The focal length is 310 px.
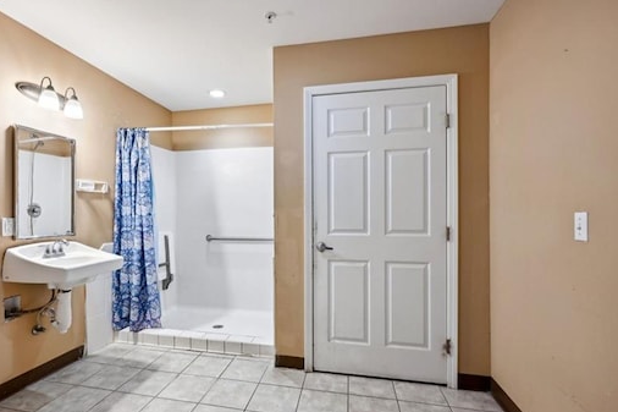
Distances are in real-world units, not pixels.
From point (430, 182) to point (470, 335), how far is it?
1.00 m

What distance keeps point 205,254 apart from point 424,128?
259 centimetres

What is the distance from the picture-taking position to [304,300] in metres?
2.19

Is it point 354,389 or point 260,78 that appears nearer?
point 354,389

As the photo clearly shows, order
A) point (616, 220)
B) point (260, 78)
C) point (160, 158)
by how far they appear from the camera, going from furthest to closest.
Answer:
1. point (160, 158)
2. point (260, 78)
3. point (616, 220)

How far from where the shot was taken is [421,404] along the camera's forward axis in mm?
1885

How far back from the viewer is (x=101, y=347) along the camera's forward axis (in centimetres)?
239

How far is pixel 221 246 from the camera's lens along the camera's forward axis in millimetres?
3448

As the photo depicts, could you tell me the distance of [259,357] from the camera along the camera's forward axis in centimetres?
234

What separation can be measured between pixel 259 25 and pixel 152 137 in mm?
1840

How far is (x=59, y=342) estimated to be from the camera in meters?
2.05

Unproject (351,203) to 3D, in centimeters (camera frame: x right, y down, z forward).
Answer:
(27, -1, 217)

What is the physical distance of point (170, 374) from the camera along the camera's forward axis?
2.05 m

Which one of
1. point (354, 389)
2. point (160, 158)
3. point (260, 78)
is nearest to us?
point (354, 389)

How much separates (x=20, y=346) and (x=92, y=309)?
1.83ft

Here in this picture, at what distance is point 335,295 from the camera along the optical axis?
2.18 m

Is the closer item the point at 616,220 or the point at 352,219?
the point at 616,220

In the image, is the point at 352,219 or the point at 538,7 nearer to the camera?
the point at 538,7

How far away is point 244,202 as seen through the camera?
11.2 feet

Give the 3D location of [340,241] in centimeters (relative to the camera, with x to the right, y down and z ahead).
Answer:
(20, 25, 218)

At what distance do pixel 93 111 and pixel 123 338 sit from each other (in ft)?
6.33

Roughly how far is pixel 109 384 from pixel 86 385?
145 mm

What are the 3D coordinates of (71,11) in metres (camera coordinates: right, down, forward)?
(-1.40, -1.14, 1.71)
